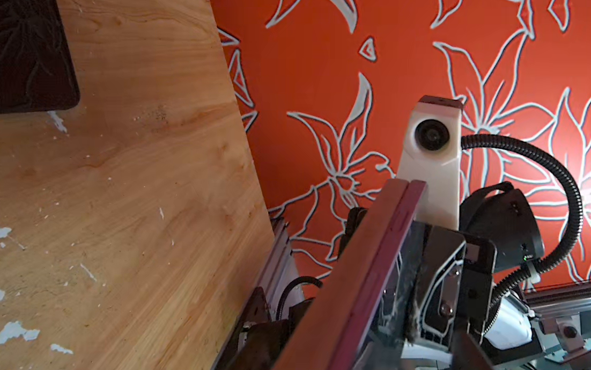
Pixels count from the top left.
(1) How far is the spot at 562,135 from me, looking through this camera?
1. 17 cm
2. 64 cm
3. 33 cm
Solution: 2.
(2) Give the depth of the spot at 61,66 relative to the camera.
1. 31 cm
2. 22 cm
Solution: 1.
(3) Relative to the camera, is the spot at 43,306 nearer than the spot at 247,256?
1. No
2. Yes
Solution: 2.
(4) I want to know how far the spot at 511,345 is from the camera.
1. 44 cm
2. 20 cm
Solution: 1.
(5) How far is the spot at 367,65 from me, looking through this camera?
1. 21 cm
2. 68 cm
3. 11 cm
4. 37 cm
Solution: 2.
